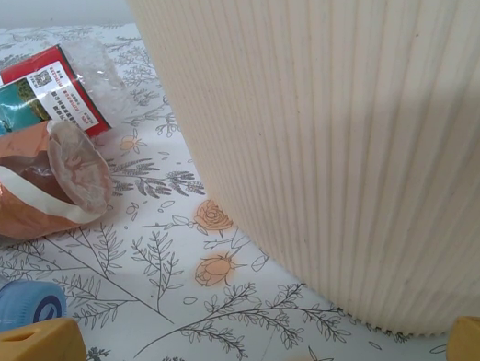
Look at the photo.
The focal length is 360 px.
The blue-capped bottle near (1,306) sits 148 millimeters from the camera.
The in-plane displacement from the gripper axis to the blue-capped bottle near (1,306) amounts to 108 millimeters left and 31 millimeters down.
